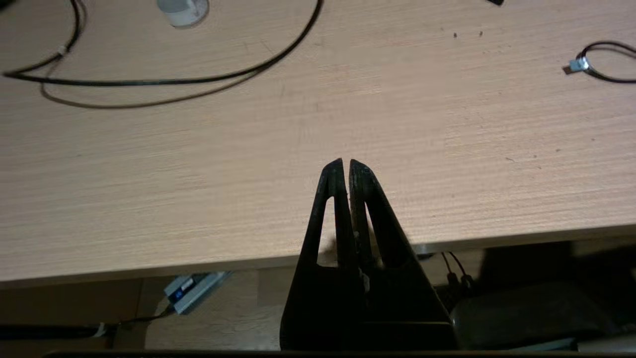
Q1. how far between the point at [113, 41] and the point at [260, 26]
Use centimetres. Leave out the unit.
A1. 21

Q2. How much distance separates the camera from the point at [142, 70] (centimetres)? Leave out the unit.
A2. 40

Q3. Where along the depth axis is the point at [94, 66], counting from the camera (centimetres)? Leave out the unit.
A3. 41

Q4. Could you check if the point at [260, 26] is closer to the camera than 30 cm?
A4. nope

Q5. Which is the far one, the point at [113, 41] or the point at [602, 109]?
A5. point at [113, 41]

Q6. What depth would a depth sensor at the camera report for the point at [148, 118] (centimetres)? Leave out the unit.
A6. 36

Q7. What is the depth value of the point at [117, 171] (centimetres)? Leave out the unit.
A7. 34

